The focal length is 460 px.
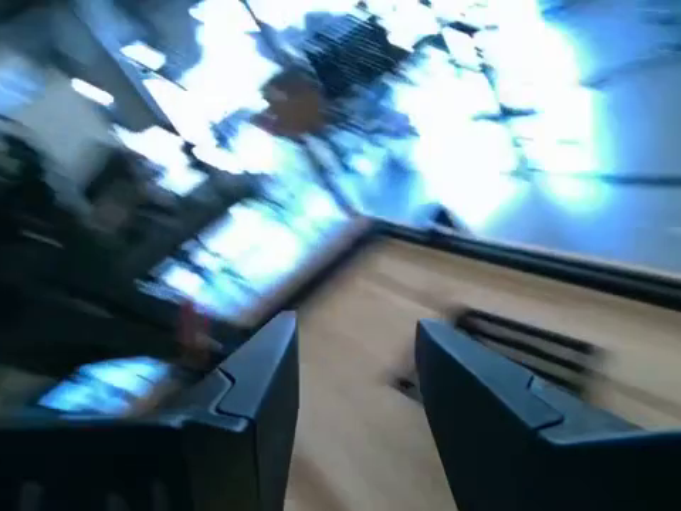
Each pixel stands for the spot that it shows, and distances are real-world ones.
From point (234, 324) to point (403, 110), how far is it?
10.083 feet

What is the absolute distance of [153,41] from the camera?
10.229 ft

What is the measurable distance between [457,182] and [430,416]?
9.708ft

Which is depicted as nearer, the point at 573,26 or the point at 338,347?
the point at 338,347

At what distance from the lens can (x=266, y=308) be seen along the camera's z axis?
793 mm

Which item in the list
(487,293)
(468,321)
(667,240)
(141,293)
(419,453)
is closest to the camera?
(141,293)

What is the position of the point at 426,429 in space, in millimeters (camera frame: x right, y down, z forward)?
(83, 168, 447)

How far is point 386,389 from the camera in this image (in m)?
0.519

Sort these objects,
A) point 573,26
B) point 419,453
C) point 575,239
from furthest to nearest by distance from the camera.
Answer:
point 573,26, point 575,239, point 419,453

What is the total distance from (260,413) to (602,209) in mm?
2211

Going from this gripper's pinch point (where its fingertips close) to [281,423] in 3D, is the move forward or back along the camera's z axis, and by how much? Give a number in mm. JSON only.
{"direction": "back", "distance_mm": 32}

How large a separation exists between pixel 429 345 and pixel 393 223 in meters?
0.720

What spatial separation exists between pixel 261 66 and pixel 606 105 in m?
2.259

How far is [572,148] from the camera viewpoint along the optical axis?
249.4 centimetres

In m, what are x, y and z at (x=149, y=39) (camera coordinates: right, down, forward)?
(-1.313, -1.487, 3.111)

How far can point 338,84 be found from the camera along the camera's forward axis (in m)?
2.946

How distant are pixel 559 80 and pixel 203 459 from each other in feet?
12.580

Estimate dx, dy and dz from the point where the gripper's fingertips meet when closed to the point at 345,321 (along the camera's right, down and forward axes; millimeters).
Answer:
(-1, 78, 565)

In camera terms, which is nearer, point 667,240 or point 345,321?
point 345,321

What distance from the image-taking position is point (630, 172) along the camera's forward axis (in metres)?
2.053

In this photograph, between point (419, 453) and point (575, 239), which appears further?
point (575, 239)

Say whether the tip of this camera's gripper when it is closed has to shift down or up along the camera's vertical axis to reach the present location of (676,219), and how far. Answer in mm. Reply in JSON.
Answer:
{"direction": "up", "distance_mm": 150}

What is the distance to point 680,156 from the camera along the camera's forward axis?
196.3 centimetres

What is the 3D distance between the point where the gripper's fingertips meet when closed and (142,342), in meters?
0.153

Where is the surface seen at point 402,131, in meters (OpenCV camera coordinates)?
(0.472, -0.955, 3.562)

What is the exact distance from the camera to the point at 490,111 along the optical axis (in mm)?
3498

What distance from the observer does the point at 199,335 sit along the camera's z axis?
0.228m
